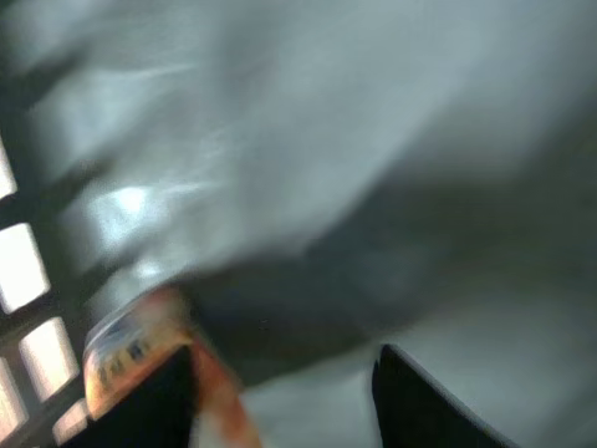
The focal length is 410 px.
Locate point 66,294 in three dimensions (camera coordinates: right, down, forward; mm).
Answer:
(-84, 25, 141)

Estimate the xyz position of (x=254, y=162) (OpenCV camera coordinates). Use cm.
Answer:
(-1.4, -2.0, 13.0)

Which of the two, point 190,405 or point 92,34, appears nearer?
point 190,405

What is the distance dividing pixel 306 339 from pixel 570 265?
3.48 inches

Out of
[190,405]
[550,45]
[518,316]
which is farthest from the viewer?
[518,316]

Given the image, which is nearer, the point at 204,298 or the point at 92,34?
the point at 92,34

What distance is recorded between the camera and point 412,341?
5.58 inches

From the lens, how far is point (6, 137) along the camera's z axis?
0.124 m

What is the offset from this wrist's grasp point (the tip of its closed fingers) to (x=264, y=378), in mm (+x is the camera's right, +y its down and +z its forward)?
(-8, 26, 59)

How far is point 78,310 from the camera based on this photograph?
0.145 m

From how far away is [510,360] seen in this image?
0.139 metres

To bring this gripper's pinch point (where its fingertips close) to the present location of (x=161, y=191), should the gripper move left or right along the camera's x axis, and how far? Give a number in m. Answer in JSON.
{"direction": "left", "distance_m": 0.042}

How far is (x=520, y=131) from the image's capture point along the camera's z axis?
11.8 centimetres

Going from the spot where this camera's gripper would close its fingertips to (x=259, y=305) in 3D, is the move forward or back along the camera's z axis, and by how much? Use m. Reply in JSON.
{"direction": "forward", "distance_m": 0.050}

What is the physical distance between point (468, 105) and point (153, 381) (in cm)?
10.8

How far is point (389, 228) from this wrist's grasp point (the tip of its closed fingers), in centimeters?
5.9

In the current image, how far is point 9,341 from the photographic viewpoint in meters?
0.122

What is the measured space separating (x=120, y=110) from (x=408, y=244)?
10.4 cm

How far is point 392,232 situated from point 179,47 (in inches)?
3.47

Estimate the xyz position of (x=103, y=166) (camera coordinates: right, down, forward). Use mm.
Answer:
(-67, -20, 136)

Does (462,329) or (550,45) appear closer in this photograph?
(550,45)

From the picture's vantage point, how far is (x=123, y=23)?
0.400 ft

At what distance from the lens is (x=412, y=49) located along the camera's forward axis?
0.377 ft

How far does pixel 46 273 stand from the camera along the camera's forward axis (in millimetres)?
135

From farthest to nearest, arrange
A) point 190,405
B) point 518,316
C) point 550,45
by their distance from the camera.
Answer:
point 518,316
point 550,45
point 190,405

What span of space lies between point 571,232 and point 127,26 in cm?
15.0

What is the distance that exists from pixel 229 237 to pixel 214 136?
34mm
